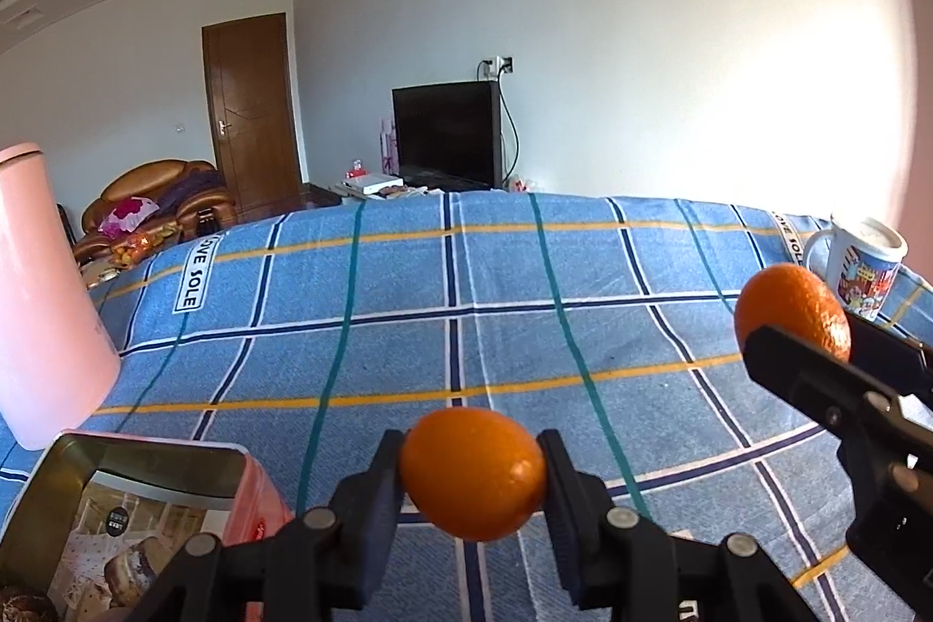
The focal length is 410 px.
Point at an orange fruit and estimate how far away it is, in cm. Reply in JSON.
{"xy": [473, 470], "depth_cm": 9.4}
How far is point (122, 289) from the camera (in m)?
0.310
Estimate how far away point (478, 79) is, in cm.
148.9
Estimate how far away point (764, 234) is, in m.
0.348
